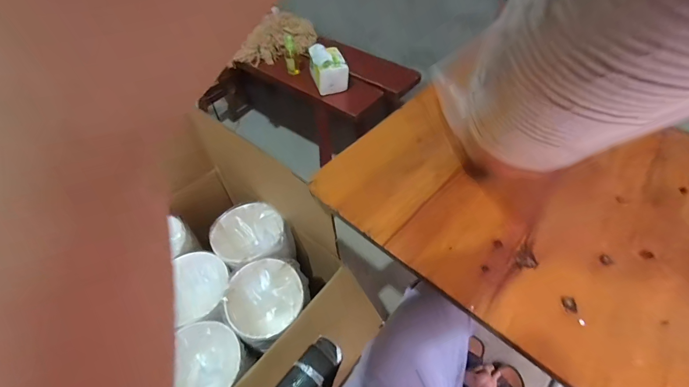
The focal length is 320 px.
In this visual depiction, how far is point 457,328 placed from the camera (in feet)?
1.737

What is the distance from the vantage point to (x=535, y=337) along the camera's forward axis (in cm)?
35.8

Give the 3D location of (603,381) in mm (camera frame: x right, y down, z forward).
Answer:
(270, 196, 329)

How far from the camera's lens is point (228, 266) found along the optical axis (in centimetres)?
70.4

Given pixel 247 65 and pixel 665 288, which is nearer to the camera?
pixel 665 288

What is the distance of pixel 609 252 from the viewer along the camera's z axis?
42.4cm

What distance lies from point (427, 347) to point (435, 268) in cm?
16.5

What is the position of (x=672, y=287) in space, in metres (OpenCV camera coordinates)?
(0.404, 0.116, 0.389)

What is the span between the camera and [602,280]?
0.402 m

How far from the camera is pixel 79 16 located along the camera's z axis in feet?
2.890

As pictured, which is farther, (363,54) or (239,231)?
(363,54)

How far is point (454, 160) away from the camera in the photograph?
0.523 meters

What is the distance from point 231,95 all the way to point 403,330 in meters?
1.439

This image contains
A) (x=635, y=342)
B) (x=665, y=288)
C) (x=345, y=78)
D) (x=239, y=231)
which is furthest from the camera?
(x=345, y=78)

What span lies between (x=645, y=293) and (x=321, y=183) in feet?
1.461

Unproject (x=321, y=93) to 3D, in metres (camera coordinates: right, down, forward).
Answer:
(-0.071, -0.316, 1.001)

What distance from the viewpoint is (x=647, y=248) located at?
1.392 feet

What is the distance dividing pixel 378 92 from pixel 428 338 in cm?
77.9

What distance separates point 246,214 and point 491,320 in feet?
1.904

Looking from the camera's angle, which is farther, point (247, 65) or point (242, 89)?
point (242, 89)

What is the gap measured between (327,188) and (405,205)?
4.96 inches

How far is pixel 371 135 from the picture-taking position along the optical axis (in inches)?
23.16

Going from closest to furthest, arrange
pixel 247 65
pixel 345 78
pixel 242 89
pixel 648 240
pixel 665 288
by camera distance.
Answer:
pixel 665 288
pixel 648 240
pixel 345 78
pixel 247 65
pixel 242 89
